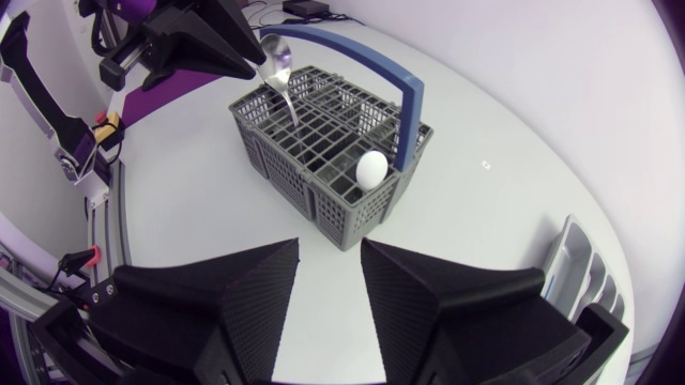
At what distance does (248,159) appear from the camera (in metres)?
0.391

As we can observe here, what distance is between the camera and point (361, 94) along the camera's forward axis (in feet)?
0.985

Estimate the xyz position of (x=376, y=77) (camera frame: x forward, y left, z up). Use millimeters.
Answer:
(553, -106, 252)

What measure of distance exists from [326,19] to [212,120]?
2.263 ft

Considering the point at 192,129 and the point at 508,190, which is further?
the point at 192,129

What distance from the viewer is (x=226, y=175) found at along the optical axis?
0.371 metres

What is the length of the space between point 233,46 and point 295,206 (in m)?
0.221

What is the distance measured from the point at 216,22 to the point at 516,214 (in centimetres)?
48.6

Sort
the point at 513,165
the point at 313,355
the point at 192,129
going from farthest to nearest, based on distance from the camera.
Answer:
1. the point at 192,129
2. the point at 513,165
3. the point at 313,355

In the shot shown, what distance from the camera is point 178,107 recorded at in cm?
49.5

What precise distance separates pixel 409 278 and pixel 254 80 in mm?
601

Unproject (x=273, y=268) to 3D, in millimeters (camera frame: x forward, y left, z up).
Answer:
(73, 19, -28)

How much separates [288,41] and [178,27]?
0.690 meters

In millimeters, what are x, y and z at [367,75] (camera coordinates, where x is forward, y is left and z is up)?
(558, -86, 259)

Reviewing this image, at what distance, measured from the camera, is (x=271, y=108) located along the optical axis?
0.291m

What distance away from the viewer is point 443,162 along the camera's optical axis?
394 millimetres

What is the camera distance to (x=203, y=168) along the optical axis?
38.0 cm

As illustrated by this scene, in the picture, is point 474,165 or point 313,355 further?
point 474,165

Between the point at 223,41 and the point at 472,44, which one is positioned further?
the point at 472,44

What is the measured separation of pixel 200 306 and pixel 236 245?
0.294 m

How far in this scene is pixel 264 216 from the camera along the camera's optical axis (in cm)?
33.0

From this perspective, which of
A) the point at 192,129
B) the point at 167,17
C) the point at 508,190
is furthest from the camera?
the point at 192,129

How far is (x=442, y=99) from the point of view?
508mm
